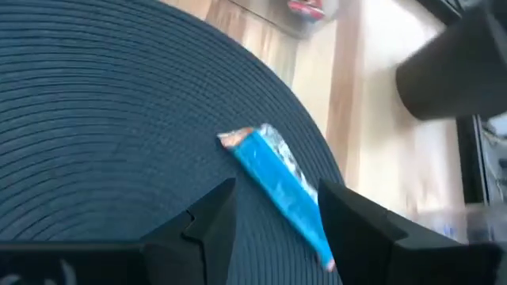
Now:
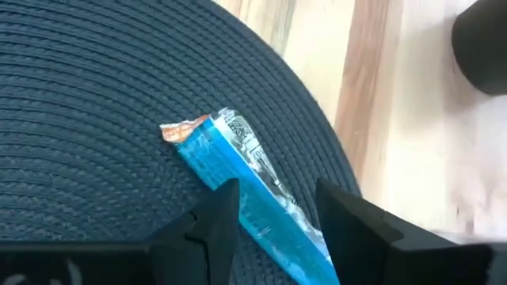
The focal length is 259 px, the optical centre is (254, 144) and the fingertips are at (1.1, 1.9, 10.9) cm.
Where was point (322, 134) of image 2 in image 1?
[319, 143]
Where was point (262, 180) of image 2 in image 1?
[292, 172]
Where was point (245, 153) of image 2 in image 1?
[281, 154]
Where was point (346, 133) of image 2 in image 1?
[334, 144]
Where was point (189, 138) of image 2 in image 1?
[241, 143]
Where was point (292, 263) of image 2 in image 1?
[310, 229]
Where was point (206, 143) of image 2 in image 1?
[253, 147]
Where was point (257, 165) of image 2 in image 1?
[286, 160]
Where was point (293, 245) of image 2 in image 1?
[308, 215]
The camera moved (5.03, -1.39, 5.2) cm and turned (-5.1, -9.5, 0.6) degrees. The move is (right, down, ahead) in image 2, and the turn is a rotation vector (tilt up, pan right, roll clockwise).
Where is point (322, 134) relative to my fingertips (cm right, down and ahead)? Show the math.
Same point in image 1: (319, 143)
Lens distortion: small
Without the rotation = (319, 143) rotated by (5.1, 9.5, -0.6) degrees = (367, 118)
Shift in x = 367 - 322 = 45 px
Pixels from centre = 367 - 254 = 113 px
Depth = (focal length * move right - pixels from centre * move ahead) / shift = (259 * 5.03 - 113 * 5.2) / 45 = (1302.77 - 587.6) / 45 = 715.17 / 45 = 15.9 cm
Right of the camera = (x - centre x) * depth / focal length = (322 - 254) * 15.9 / 259 = 4.2 cm
Down from the camera = (y - centre y) * depth / focal length = (134 - 144) * 15.9 / 259 = -0.6 cm
From the fingertips = (right, down, depth) - fingertips = (4.2, -0.6, 15.9) - (1.1, 1.9, 10.9) = (3.1, -2.5, 5.0) cm
Between the fingers? no
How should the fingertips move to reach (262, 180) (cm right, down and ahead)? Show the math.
Same point in image 1: (292, 172)
Lens distortion: small
Without the rotation = (292, 172) rotated by (5.1, 9.5, -0.6) degrees = (337, 149)
Shift in x = 337 - 262 = 75 px
Pixels from centre = 337 - 254 = 83 px
Depth = (focal length * move right - pixels from centre * move ahead) / shift = (259 * 5.03 - 83 * 5.2) / 75 = (1302.77 - 431.6) / 75 = 871.17 / 75 = 11.6 cm
Right of the camera = (x - centre x) * depth / focal length = (262 - 254) * 11.6 / 259 = 0.4 cm
Down from the camera = (y - centre y) * depth / focal length = (180 - 144) * 11.6 / 259 = 1.6 cm
From the fingertips = (right, down, depth) - fingertips = (0.4, 1.6, 11.6) - (1.1, 1.9, 10.9) = (-0.7, -0.3, 0.7) cm
Between the fingers? maybe
